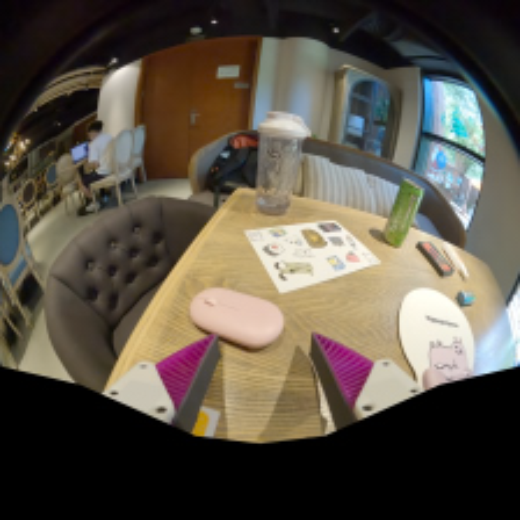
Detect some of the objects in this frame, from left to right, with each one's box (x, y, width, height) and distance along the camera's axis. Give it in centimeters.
1. pink computer mouse: [190, 288, 93, 60]; 19.8 cm
2. black backpack: [207, 130, 51, 77]; 108.3 cm
3. white sticker sheet: [246, 221, 135, 71]; 33.0 cm
4. clear plastic bottle: [255, 111, 56, 105]; 30.8 cm
5. striped cushion: [304, 153, 72, 61]; 105.1 cm
6. striped cushion: [367, 174, 32, 44]; 107.5 cm
7. green box: [383, 179, 42, 69]; 32.0 cm

